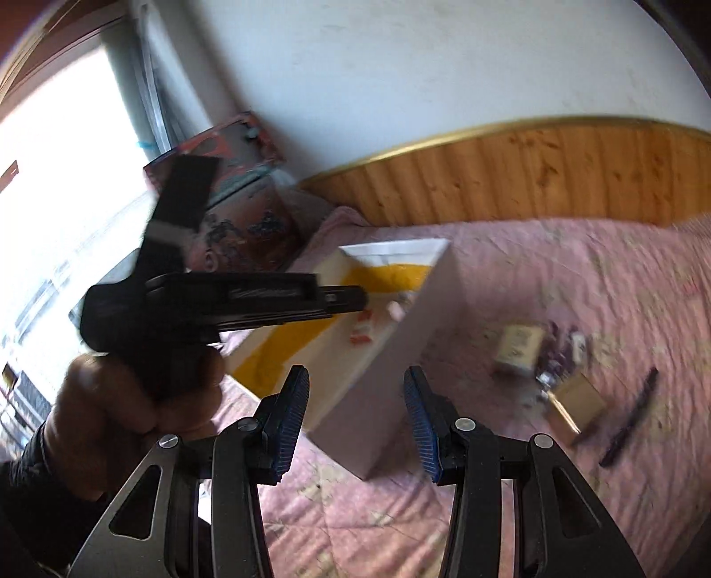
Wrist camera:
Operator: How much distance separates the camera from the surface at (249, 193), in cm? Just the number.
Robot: 85.5
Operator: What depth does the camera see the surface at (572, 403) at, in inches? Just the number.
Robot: 7.0
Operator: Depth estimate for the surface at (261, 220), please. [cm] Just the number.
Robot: 91.0
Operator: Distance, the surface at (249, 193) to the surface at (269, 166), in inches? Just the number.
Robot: 5.6
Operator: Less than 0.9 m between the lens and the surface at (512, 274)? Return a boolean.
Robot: True
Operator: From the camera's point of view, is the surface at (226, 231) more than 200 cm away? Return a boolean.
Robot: False
